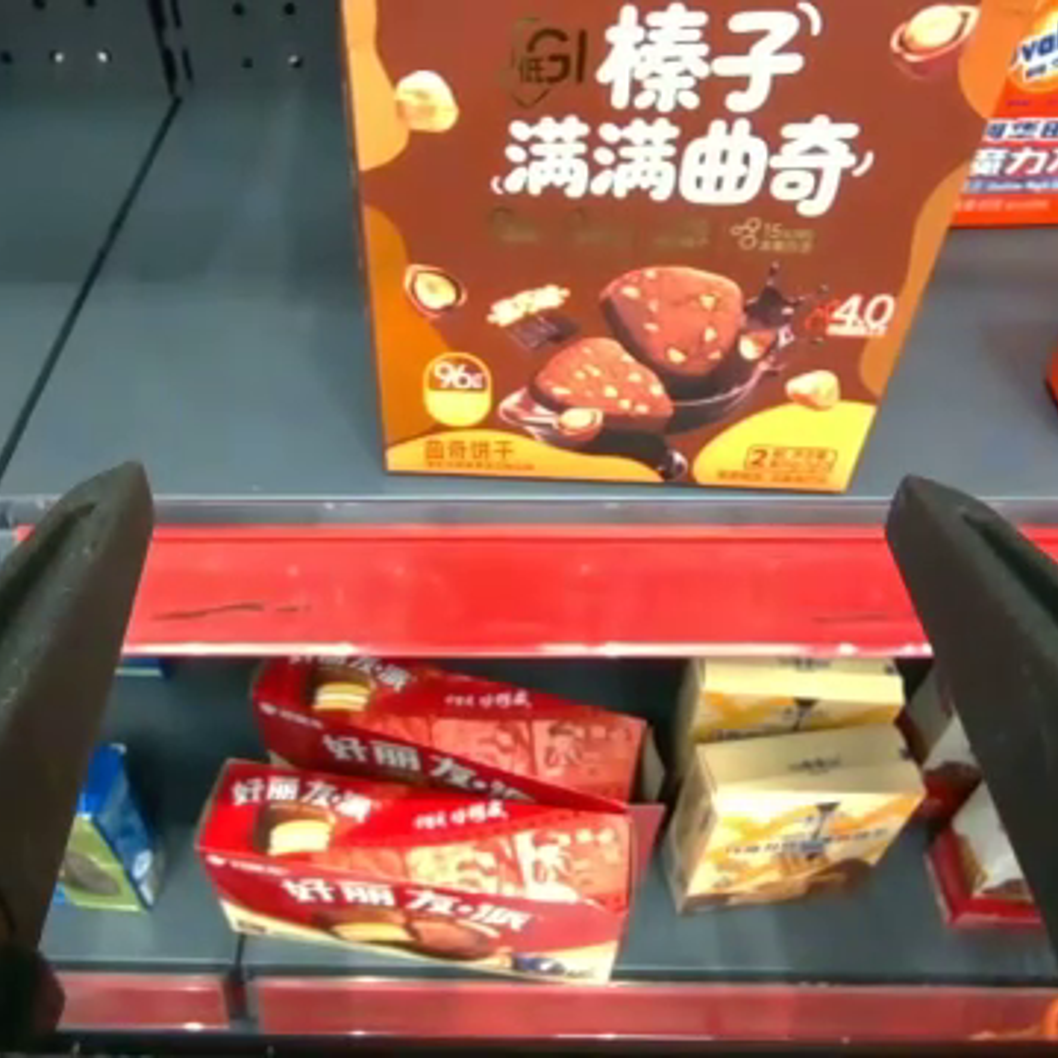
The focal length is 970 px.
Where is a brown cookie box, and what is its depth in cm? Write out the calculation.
Pixel: (642, 236)
Edges: (365, 246), (938, 246)
Apparent size = 938 − 365 = 573 px
Physical size ≈ 12.9 cm
Depth = focal length × physical size ÷ apparent size = 970 × 12.9 ÷ 573 = 21.8 cm
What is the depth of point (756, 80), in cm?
19.1
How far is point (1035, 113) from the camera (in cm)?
34.0
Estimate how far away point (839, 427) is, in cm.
25.8
